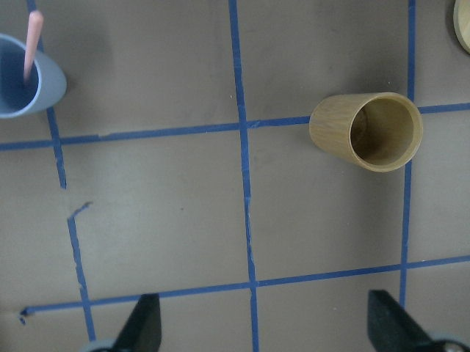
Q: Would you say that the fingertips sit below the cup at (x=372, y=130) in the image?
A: yes
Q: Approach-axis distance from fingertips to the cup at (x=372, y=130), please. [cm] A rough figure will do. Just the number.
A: 29
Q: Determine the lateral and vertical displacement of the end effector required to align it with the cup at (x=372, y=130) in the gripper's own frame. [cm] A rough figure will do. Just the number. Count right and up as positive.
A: [+16, +9]
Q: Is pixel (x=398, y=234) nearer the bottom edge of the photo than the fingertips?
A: no
